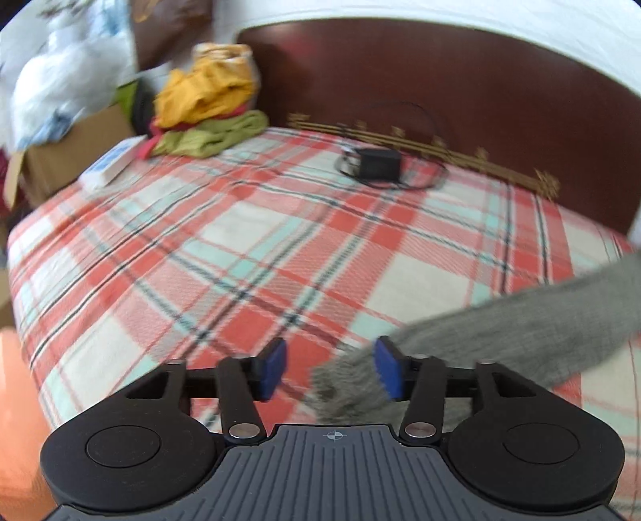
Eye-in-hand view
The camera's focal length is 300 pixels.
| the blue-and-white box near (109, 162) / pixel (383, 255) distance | 569 millimetres |
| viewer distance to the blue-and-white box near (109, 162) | 457 millimetres |
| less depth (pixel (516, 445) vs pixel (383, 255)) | Pixel (516, 445) |
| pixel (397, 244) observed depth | 297 millimetres |
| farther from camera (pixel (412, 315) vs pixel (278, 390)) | Pixel (412, 315) |
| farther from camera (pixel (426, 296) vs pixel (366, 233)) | Pixel (366, 233) |
